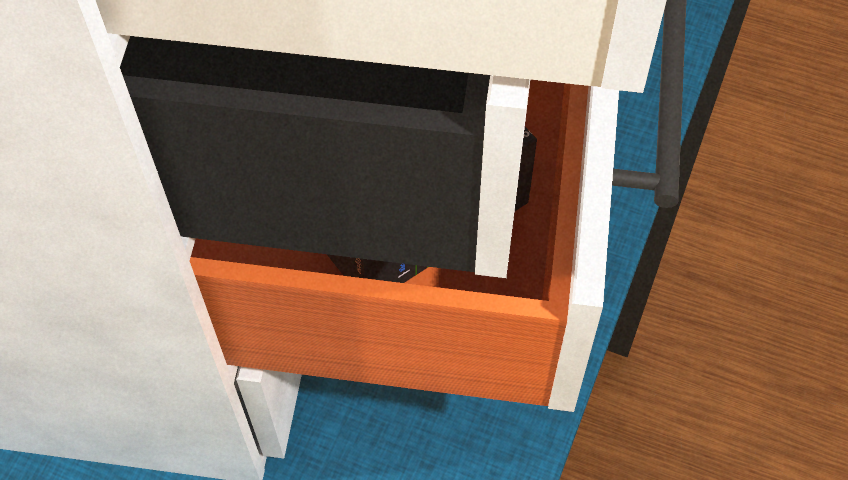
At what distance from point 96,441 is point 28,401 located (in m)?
0.054

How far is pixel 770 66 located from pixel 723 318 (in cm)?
46.7

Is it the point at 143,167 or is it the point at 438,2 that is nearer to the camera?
the point at 438,2

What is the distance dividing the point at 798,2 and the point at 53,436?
1.633 metres

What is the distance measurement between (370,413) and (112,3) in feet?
1.287

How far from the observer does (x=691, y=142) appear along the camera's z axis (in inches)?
47.46

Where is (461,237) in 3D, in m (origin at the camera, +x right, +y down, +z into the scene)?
(0.014, -0.001, 0.433)

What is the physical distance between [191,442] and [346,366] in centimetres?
12.6

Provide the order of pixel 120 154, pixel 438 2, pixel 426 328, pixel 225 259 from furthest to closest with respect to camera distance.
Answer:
pixel 225 259 → pixel 426 328 → pixel 120 154 → pixel 438 2

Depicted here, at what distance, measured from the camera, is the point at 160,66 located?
19.74 inches

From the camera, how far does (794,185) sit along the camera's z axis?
1791 mm

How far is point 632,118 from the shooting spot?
799mm

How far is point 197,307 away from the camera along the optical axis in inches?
19.16

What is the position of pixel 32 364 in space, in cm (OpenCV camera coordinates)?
(-18.5, 5.9, 56.2)

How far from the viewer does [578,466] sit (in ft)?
5.158

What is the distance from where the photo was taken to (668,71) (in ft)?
1.897

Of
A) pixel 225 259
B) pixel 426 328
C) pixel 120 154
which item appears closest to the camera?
pixel 120 154

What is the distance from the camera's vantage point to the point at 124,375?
55.7 cm

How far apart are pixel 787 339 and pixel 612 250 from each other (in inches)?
39.49

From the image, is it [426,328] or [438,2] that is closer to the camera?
[438,2]

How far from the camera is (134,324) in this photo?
0.505m

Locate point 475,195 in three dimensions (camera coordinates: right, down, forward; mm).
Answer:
(18, -15, 407)
